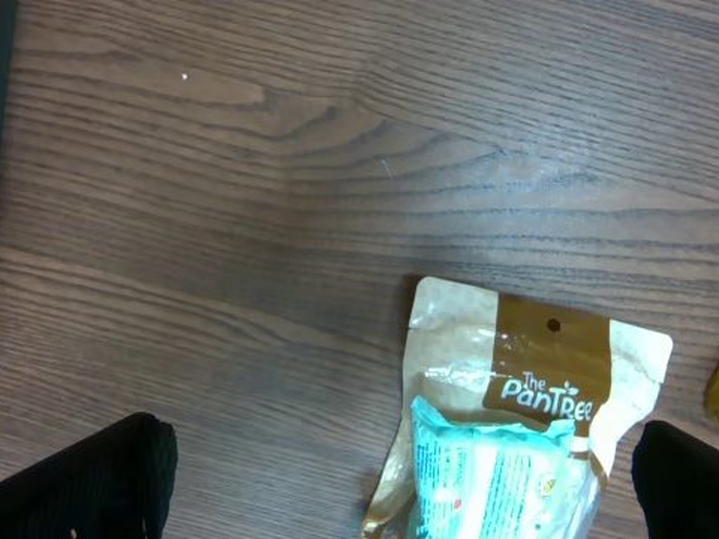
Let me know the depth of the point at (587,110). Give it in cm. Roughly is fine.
25 centimetres
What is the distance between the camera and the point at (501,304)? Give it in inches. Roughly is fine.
10 inches
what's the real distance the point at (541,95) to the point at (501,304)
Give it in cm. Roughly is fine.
11 centimetres
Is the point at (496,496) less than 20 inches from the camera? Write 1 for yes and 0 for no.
1
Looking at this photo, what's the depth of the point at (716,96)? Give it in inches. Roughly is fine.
10 inches
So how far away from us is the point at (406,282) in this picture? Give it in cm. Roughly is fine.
27 centimetres
